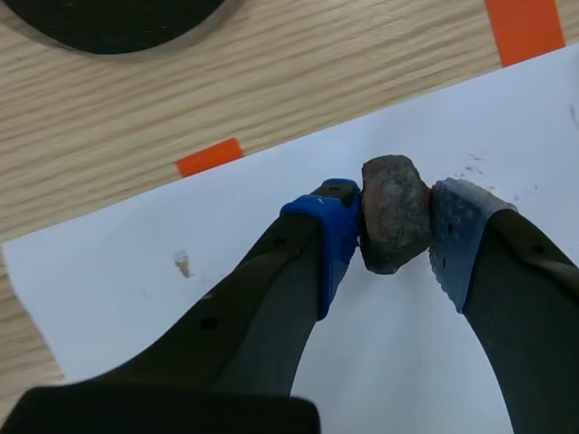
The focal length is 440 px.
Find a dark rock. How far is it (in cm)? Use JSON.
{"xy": [394, 195], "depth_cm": 13.2}
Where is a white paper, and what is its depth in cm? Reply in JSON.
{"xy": [548, 131], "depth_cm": 13.3}
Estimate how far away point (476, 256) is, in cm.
11.6
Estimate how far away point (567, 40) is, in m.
0.129
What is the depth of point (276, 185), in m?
0.131
